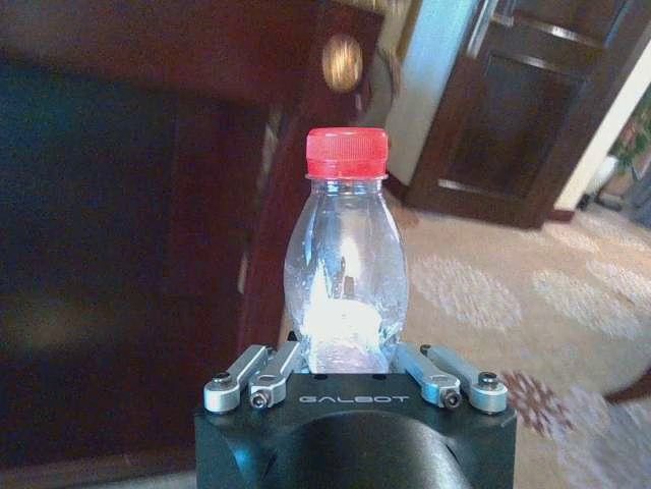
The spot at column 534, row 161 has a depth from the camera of 204.5 cm.
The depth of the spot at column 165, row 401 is 75.1 cm.
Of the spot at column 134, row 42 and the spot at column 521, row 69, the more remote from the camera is the spot at column 521, row 69.
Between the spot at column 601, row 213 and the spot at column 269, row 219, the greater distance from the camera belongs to the spot at column 601, row 213.
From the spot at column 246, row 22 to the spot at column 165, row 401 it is 67.4 cm.
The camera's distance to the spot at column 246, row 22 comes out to 35.8 cm.
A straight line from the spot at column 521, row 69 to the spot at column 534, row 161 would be 48.2 cm long.
